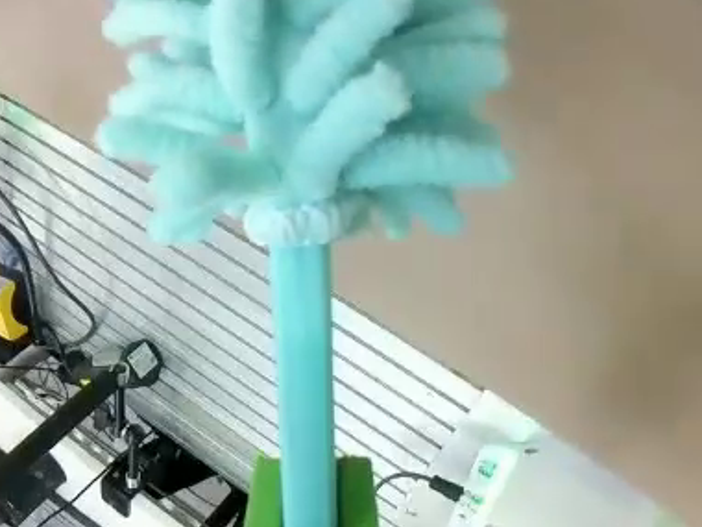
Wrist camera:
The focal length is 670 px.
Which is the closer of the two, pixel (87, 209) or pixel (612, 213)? Pixel (612, 213)
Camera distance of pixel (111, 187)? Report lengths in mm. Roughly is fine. ~629 mm
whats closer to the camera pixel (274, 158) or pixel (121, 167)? Pixel (274, 158)
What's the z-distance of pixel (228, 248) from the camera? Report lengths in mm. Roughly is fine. ~596 mm
